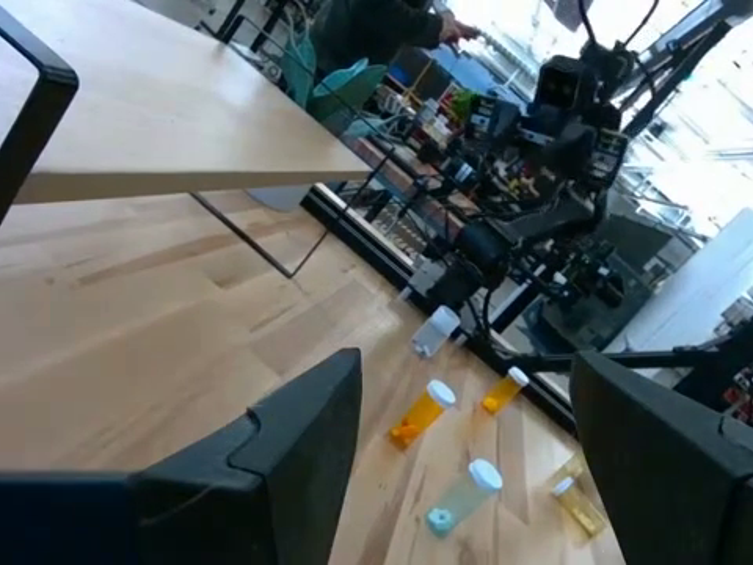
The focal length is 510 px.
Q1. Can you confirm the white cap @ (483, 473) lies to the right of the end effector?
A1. yes

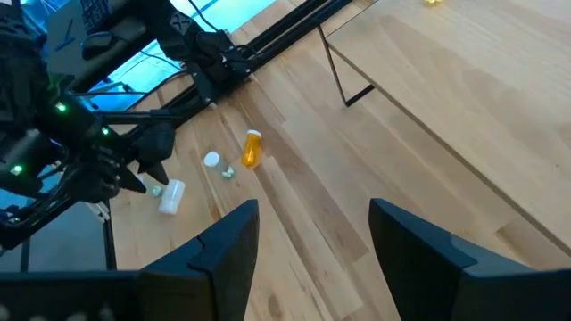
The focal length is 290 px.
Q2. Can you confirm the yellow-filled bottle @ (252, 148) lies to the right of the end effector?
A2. no

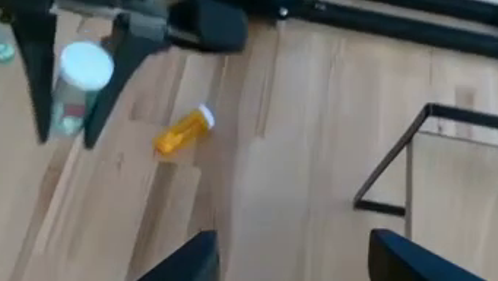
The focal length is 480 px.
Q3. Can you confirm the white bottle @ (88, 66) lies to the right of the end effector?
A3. no

